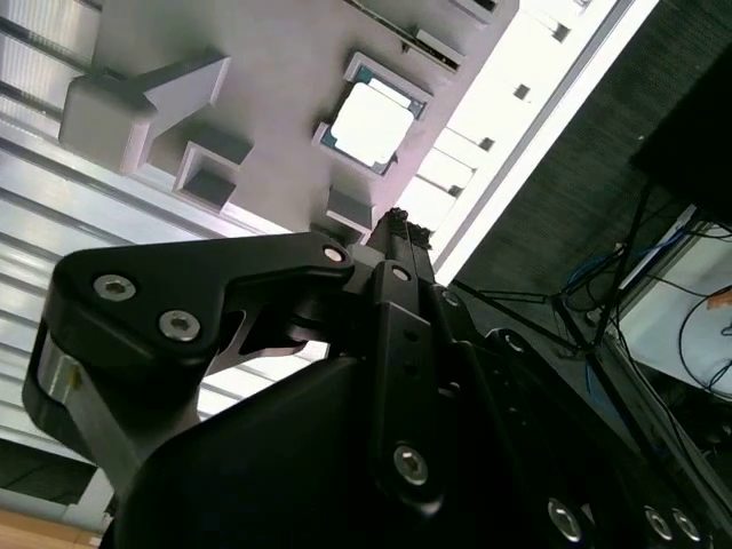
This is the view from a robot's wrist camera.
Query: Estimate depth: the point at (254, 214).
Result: Around 340 mm.
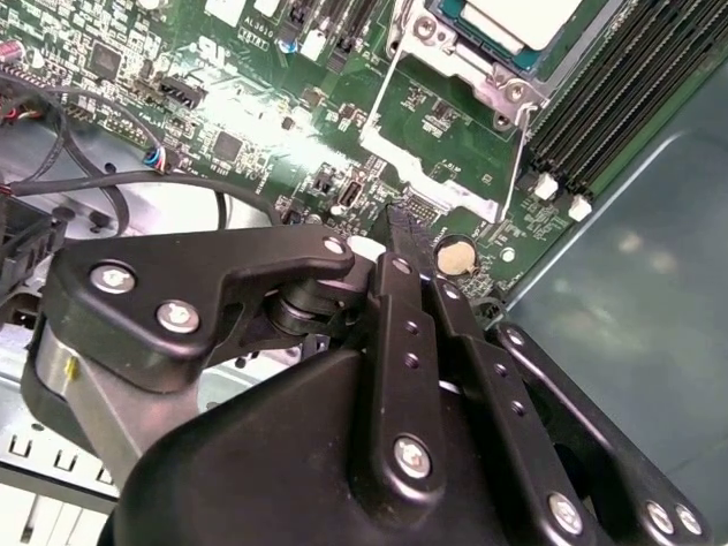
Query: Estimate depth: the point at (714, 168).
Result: Around 172 mm.
